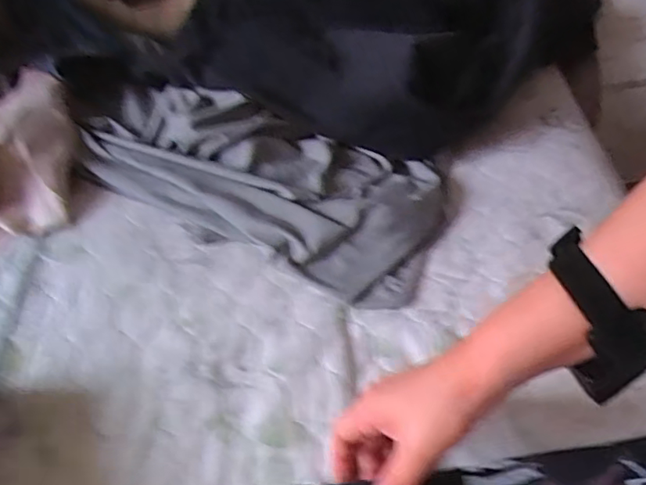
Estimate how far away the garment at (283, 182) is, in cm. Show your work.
Edge pixels: (76, 106), (436, 233)
Real span ~ 38.2 cm
Apparent span = sqrt((436 - 76)**2 + (233 - 106)**2) = 382 px
Focal length ~ 570 px
Distance = focal length * real span / apparent span = 570 * 38.2 / 382 = 57.0 cm
